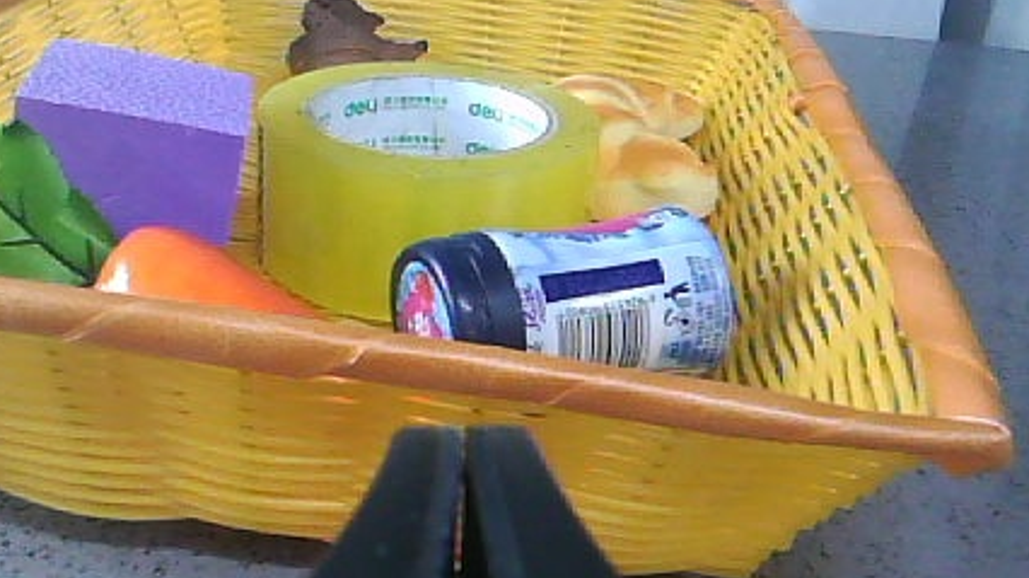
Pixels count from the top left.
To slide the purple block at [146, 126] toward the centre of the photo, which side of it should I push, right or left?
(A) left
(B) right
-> (A) left
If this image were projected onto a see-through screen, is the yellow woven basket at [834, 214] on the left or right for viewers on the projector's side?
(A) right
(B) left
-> (A) right
